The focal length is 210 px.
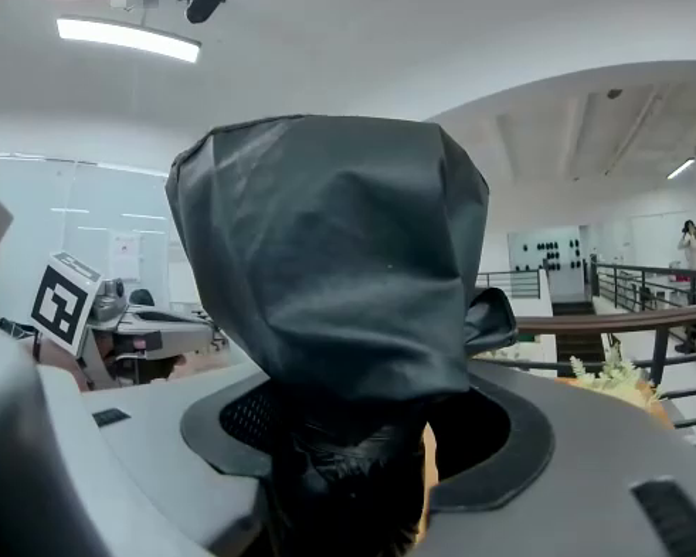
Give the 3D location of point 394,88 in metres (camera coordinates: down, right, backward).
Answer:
(-1.250, 0.284, -1.071)

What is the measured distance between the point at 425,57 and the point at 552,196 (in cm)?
533.1

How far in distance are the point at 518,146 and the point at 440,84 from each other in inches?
141.13

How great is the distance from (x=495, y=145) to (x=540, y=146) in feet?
3.18

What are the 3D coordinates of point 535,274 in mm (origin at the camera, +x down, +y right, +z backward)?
(33, 5022, -4583)

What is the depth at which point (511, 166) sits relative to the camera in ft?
11.52

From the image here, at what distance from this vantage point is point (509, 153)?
10.151 ft

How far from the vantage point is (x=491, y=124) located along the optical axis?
2.44 meters

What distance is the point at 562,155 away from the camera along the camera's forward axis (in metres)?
2.64

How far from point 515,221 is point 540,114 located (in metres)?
3.12

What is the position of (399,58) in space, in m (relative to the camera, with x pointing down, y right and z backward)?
(-1.507, 0.317, -1.001)

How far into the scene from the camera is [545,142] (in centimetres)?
249.3

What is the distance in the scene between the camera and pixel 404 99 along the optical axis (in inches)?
40.96

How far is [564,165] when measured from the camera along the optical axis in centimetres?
290.5

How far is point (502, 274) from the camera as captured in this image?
199.13 inches

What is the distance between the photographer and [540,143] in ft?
8.43

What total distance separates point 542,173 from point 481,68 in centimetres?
496.5
